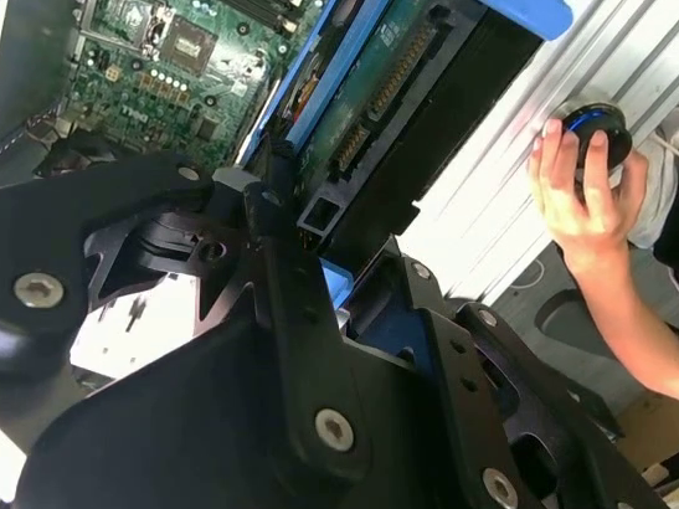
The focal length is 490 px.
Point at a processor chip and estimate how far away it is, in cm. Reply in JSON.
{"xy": [188, 45], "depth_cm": 44.1}
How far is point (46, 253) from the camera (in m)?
0.072
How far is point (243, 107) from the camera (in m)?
0.473
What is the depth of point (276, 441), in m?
0.062
